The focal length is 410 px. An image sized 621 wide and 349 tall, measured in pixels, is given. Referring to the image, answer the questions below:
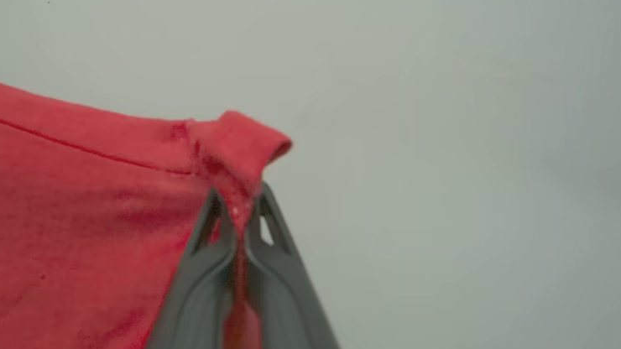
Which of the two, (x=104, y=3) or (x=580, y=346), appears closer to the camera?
(x=104, y=3)

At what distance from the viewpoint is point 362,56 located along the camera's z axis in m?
0.485

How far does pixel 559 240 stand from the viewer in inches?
21.16

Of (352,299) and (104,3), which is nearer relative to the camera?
(104,3)

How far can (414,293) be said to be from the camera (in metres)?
0.550

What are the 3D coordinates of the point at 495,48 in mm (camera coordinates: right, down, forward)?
(194, -135, 475)

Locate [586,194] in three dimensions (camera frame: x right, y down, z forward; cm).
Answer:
(31.0, 2.2, 52.3)

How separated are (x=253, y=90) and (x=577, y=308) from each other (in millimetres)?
475

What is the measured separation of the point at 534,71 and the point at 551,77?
0.019 meters

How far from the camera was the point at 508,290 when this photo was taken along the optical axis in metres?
0.551

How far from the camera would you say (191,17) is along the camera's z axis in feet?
1.536

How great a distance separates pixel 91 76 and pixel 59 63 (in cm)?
4.7

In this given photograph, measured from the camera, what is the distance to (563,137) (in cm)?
50.6

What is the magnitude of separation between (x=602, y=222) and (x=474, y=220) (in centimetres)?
14.2

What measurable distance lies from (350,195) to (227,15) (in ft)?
0.852

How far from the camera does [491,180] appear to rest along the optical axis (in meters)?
0.520

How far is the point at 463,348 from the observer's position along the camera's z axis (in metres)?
0.569

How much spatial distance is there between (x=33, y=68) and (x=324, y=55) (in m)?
0.367

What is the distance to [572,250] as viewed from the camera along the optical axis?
540 mm

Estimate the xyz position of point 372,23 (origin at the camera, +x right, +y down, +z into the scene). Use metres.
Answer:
(0.067, -0.168, 0.476)
